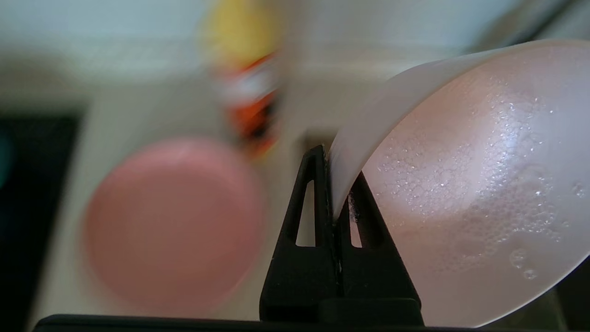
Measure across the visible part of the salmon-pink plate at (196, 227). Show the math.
True size ≈ 20.7 cm
Opposite edges: (82, 224), (262, 229)
Size in the image = √((262 - 82)² + (229 - 224)²) = 180 px
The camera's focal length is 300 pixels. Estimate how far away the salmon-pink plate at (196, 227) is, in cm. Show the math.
Distance from the camera = focal length · true size / size in the image = 300 · 20.7 / 180 = 34.5 cm
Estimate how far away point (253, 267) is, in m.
0.34
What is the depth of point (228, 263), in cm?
33.8
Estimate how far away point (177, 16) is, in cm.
38.8
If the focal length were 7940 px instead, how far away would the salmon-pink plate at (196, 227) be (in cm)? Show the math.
Distance from the camera = focal length · true size / size in the image = 7940 · 20.7 / 180 = 913.1 cm
